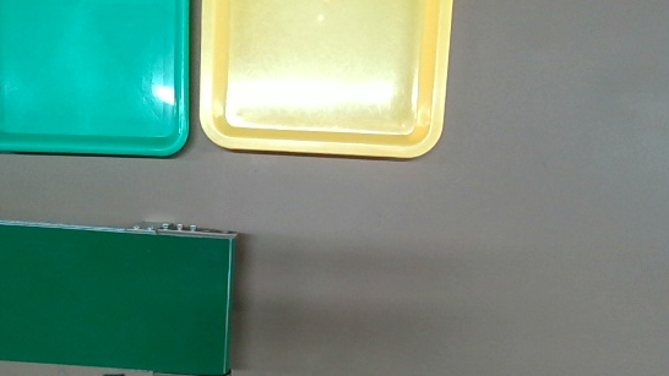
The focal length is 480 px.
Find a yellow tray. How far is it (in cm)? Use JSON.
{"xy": [327, 14], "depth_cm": 52.4}
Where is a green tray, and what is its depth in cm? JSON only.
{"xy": [74, 7], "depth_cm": 53.0}
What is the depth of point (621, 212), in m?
0.543
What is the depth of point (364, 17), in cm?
52.3
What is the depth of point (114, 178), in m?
0.551
